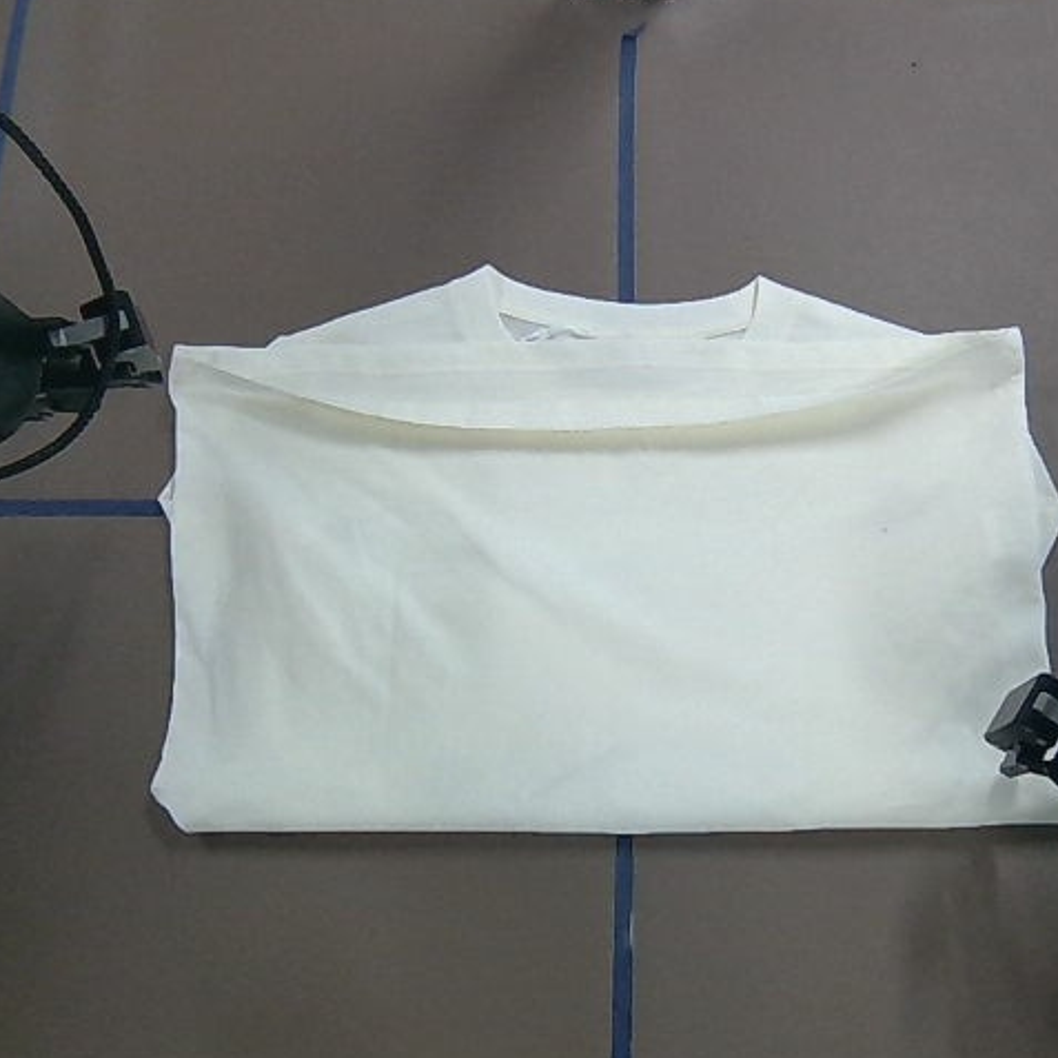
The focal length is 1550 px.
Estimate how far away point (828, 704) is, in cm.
84.1
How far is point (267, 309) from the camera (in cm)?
93.9
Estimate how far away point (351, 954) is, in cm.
80.7
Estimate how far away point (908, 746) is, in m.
0.82
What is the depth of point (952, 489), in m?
0.89
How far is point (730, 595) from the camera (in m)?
0.87
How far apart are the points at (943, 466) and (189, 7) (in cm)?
58.9
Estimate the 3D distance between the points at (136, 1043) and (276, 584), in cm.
25.3
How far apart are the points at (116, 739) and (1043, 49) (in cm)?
73.3
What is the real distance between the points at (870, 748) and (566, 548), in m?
0.21
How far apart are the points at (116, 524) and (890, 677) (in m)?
0.45
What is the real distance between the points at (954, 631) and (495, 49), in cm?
50.4
